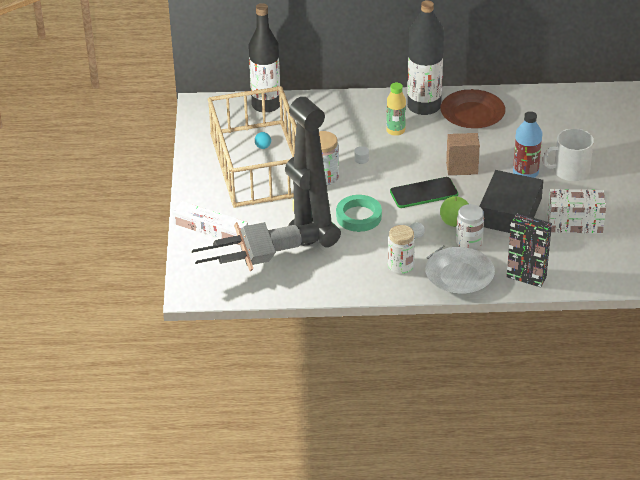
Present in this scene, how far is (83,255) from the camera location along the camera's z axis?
514.3 cm

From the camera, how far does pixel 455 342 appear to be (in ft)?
15.859

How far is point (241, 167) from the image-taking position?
12.987 feet

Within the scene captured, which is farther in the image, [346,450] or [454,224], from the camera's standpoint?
[346,450]

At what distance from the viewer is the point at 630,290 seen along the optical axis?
379.2 cm

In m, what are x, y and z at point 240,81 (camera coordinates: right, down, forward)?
(-0.212, -0.422, 4.438)

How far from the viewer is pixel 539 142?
4.033m

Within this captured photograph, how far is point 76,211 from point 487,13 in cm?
163.8

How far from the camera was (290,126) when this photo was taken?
4.160 meters

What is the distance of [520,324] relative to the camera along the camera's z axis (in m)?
4.885

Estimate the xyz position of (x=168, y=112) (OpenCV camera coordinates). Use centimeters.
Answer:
(-51.7, -43.5, 568.5)

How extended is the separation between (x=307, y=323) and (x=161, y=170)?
34.22 inches

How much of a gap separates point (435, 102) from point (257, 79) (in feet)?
1.512

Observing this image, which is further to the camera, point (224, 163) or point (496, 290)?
point (224, 163)

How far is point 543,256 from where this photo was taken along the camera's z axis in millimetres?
3740

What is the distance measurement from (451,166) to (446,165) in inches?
1.98

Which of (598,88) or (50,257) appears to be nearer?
(598,88)
